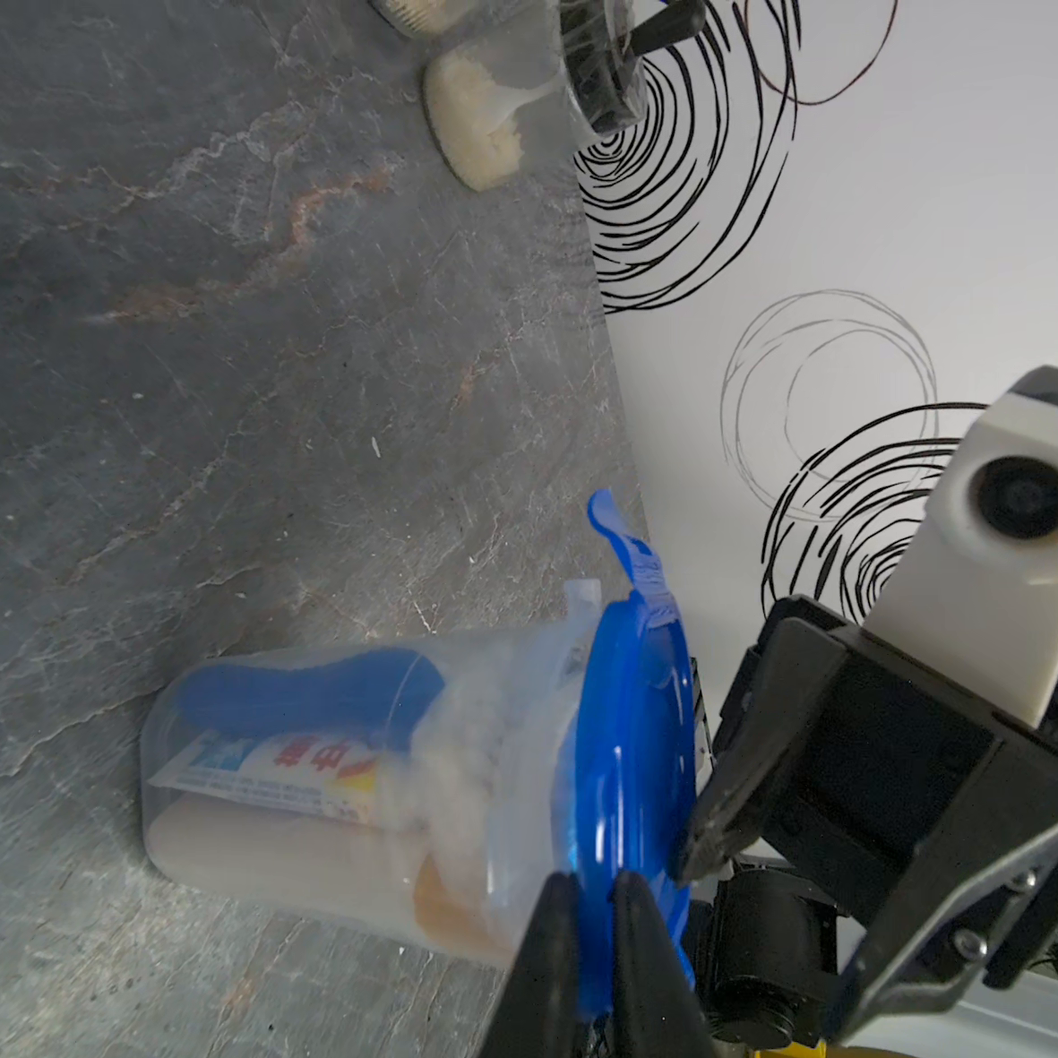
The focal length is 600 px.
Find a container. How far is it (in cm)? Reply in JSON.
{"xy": [528, 91], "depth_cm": 32.2}
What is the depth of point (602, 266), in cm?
60.0
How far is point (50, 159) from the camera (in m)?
0.17
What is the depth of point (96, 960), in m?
0.16
